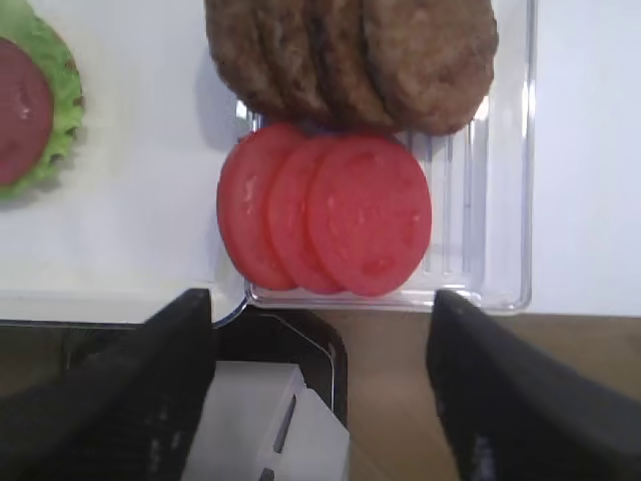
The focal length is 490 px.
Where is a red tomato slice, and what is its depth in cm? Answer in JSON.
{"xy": [368, 200], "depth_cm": 24.4}
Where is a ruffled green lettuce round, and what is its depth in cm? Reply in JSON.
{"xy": [21, 27], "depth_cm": 25.8}
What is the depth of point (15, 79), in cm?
25.5
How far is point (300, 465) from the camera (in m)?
0.680
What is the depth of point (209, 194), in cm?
27.8
